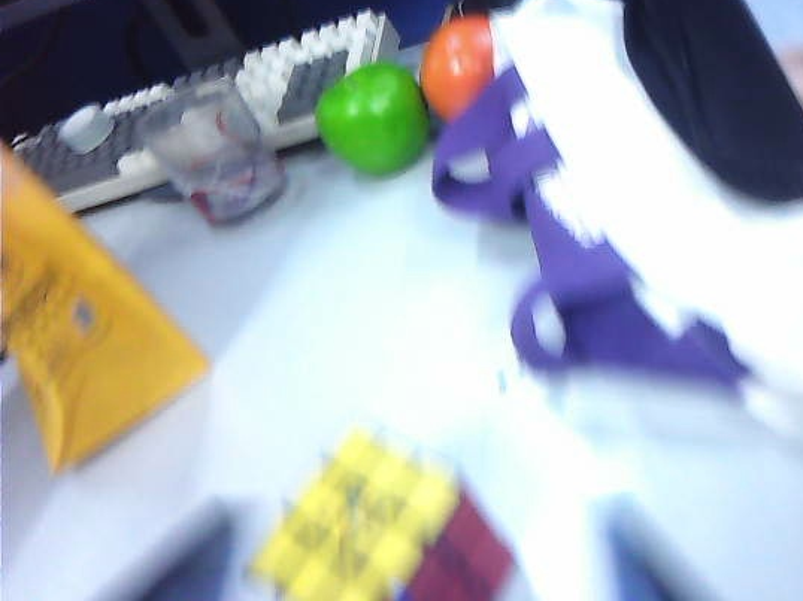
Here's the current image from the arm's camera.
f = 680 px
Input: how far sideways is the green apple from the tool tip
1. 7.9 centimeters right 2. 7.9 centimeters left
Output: 2.
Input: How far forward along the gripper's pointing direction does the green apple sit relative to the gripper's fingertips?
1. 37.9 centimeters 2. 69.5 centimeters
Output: 1.
